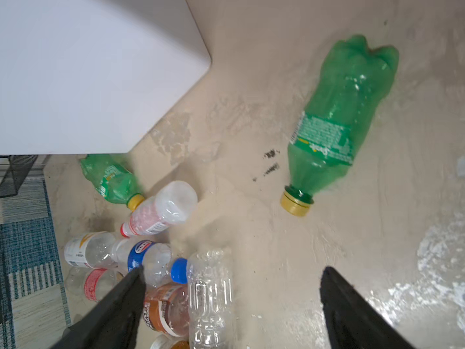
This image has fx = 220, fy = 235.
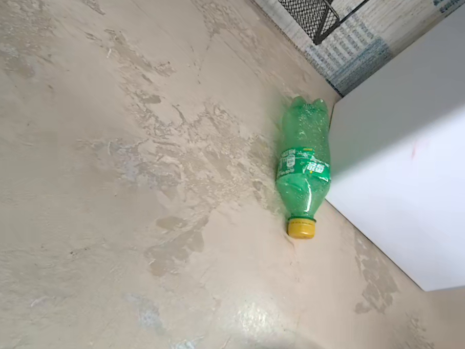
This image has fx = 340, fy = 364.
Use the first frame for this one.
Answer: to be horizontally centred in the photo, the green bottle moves left.
